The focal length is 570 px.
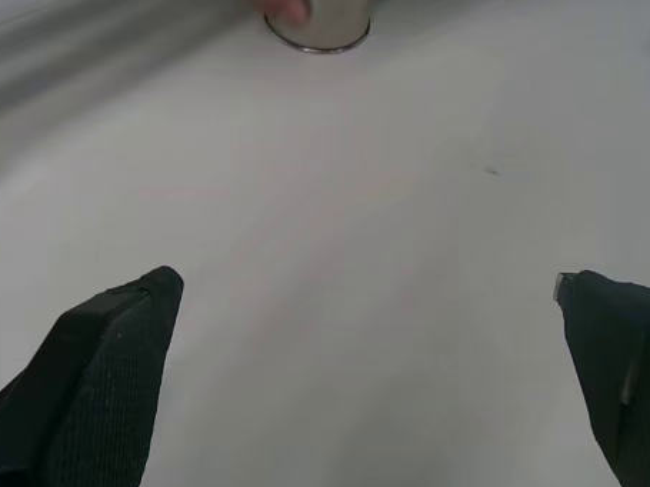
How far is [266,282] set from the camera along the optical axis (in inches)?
8.58

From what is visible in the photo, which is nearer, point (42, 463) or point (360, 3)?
point (42, 463)

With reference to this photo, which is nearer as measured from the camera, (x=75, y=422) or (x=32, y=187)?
(x=75, y=422)

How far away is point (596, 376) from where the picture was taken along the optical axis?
0.087 metres

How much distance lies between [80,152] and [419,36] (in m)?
0.192

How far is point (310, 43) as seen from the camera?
299 millimetres

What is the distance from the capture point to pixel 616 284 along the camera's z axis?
8.9 centimetres

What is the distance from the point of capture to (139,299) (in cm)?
8.6

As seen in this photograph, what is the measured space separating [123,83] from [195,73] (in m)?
0.035

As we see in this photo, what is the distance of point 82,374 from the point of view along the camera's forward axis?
0.215ft

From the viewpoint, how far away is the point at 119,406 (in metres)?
0.074

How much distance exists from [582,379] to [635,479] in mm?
18

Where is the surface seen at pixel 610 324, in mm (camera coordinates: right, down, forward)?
(42, 12, 82)

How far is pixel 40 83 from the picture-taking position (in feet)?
0.875

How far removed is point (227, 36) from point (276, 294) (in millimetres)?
161

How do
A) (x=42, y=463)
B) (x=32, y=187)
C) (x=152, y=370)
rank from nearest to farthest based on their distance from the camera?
(x=42, y=463) → (x=152, y=370) → (x=32, y=187)

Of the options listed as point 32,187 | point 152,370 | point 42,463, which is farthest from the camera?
point 32,187

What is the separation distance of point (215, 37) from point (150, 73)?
0.142 ft

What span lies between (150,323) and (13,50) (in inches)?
9.95

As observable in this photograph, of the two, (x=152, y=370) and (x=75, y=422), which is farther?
(x=152, y=370)

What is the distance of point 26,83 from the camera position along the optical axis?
10.48 inches

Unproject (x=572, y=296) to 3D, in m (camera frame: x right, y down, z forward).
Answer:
(0.042, 0.009, 0.096)

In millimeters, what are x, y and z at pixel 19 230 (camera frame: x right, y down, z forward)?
(-122, -5, 222)
